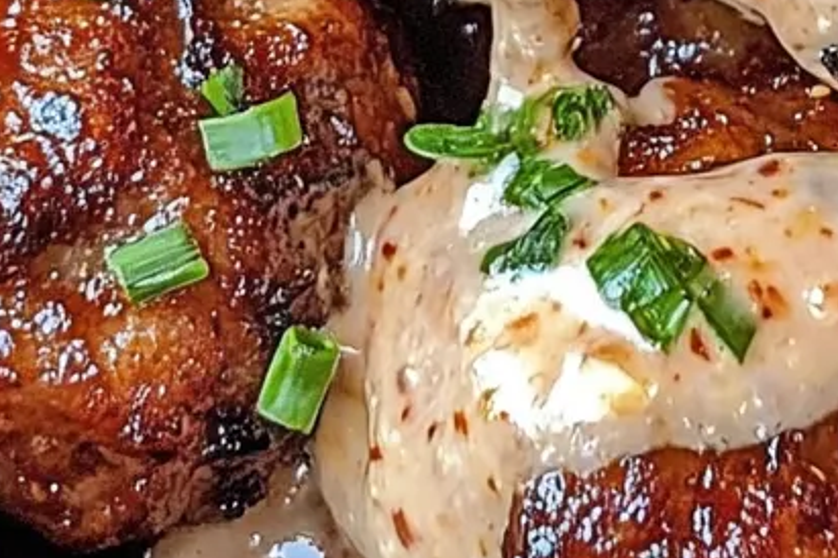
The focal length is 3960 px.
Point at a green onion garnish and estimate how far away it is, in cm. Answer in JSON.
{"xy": [667, 288], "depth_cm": 24.2}
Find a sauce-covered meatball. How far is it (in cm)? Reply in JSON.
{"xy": [41, 163], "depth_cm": 25.5}
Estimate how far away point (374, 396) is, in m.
0.255
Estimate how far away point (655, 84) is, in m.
0.263
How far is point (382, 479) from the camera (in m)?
0.252
